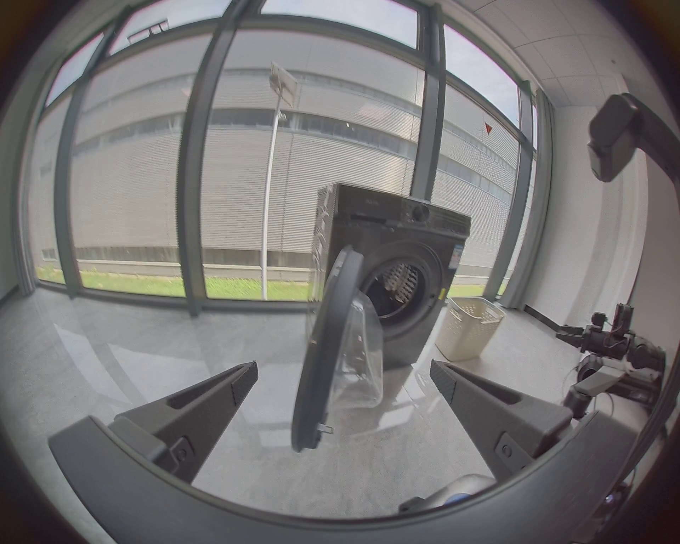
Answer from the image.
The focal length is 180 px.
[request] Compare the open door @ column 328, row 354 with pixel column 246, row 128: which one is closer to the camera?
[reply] the open door @ column 328, row 354
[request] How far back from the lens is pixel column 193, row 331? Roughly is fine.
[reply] 0.90 metres
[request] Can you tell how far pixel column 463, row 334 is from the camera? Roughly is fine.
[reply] 0.90 metres
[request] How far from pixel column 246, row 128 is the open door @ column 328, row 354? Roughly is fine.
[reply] 1.26 metres
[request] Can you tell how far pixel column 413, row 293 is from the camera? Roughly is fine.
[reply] 0.79 metres
